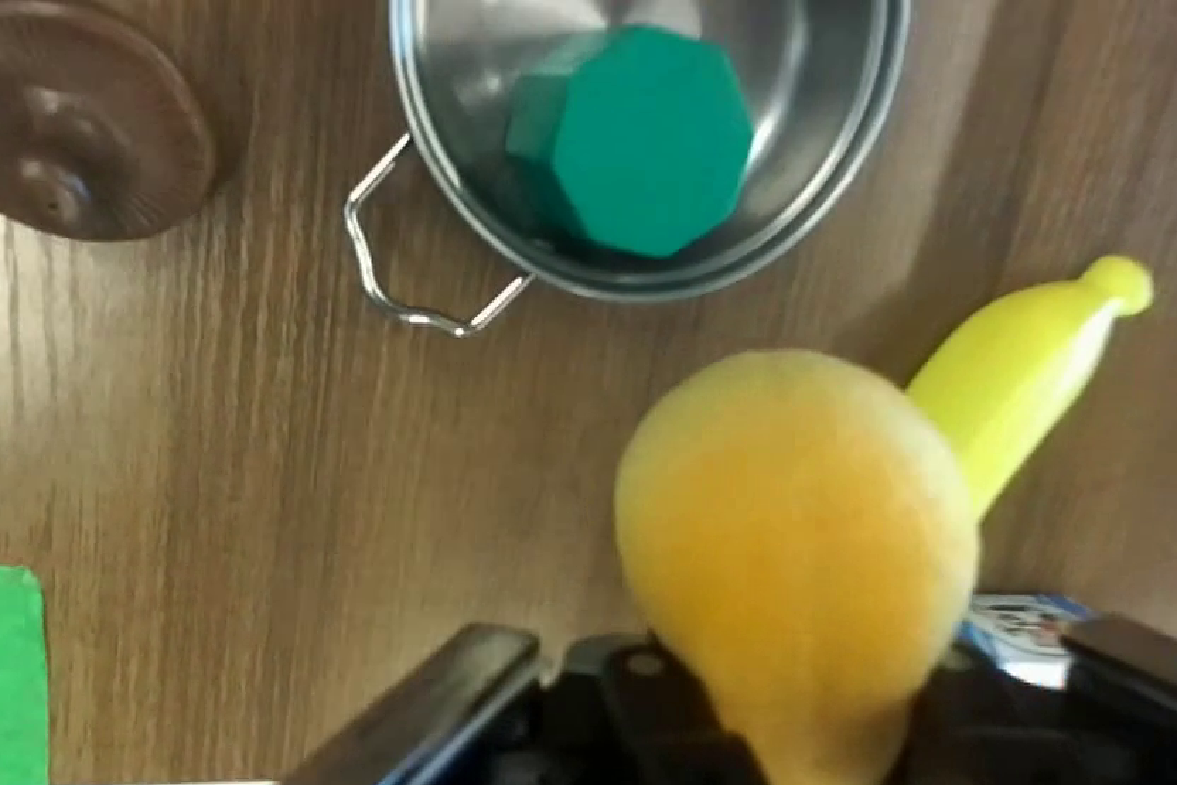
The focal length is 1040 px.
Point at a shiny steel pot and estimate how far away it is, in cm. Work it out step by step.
Pixel: (814, 47)
Edges: (374, 168), (859, 168)
Apparent size = 859 - 374 = 485 px
True size: about 9.6 cm
Distance from the camera = focal length * true size / apparent size = 1040 * 9.6 / 485 = 20.6 cm
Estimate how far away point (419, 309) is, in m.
0.22
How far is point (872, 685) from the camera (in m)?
0.12
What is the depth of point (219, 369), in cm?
21.8
